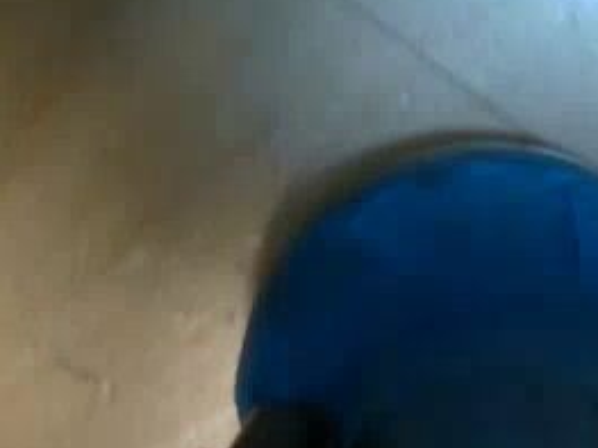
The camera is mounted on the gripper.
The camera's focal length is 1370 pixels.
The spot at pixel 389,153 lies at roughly 0.149 m from the camera.
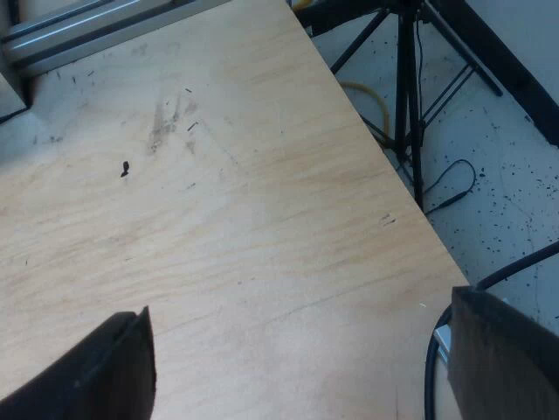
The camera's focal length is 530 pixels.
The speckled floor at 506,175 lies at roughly 1.101 m from the camera.
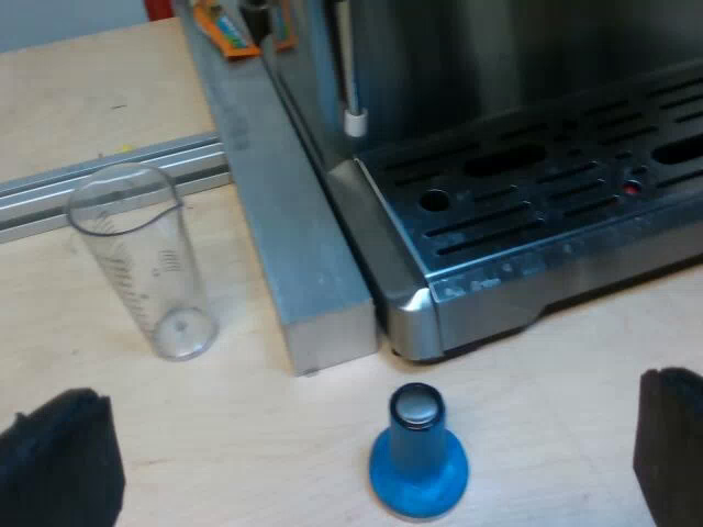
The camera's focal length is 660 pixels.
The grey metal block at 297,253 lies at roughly 0.385 m from the camera.
